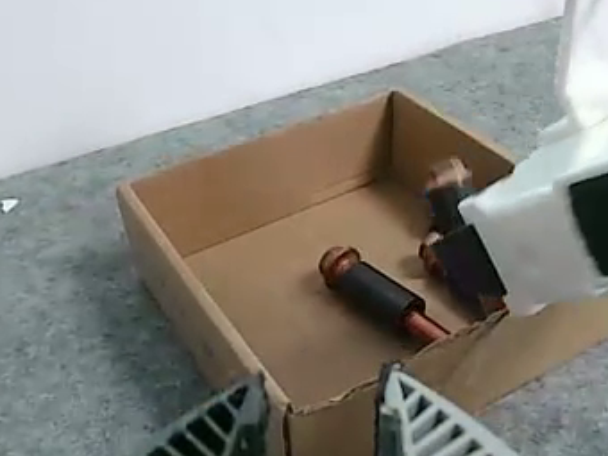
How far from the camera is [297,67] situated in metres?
0.527

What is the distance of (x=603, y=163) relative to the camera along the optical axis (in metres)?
0.187

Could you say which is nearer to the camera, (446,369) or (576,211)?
(576,211)

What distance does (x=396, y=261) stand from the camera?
380 mm

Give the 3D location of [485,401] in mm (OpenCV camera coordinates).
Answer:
(69, 66, 305)

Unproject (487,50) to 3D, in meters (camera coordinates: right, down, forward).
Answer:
(0.125, -0.120, 0.555)

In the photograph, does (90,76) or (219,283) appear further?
(90,76)

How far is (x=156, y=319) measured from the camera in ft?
1.197

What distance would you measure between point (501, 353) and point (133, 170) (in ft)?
0.856

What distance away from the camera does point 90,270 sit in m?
0.398

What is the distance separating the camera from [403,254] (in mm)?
383

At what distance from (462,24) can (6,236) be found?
33.4cm

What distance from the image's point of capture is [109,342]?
13.93 inches

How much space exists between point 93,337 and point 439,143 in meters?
0.184

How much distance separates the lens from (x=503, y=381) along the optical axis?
0.992ft

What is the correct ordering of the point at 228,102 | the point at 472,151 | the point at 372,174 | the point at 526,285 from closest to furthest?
the point at 526,285 → the point at 472,151 → the point at 372,174 → the point at 228,102

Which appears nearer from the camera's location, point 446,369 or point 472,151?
point 446,369

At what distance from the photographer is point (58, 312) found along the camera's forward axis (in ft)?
1.226

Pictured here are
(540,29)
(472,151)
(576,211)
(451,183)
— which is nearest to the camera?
(576,211)

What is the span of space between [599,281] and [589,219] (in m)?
0.018

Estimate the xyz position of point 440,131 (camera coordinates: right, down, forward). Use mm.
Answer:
(65, -46, 385)

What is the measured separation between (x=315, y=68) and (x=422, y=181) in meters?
0.155

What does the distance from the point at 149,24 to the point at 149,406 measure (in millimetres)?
242
